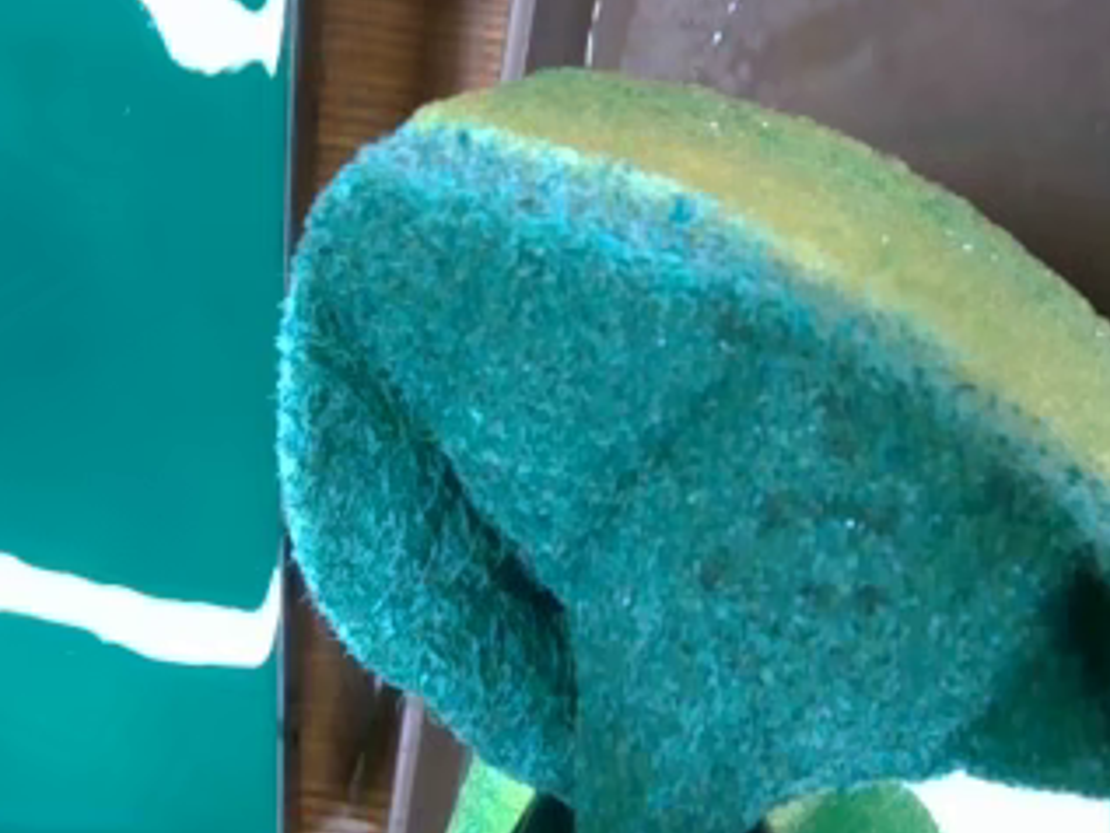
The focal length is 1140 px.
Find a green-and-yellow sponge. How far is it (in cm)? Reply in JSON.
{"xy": [775, 519], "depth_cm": 6.8}
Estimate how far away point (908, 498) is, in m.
0.067
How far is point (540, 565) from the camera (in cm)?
7.6
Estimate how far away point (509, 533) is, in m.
0.076
